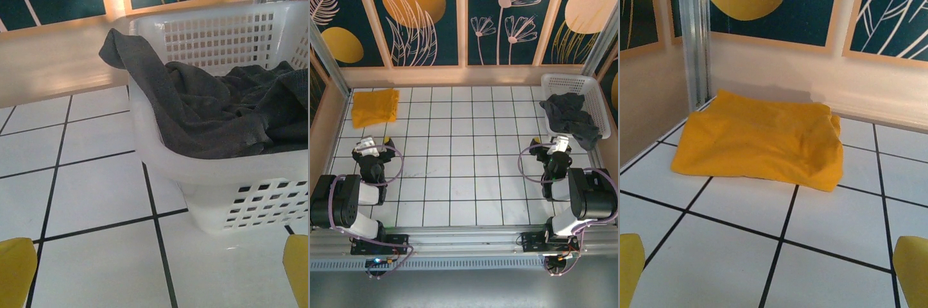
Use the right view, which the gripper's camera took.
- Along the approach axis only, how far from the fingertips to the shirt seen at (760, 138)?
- Close to 0.21 m.
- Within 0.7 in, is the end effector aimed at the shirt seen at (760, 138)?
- No
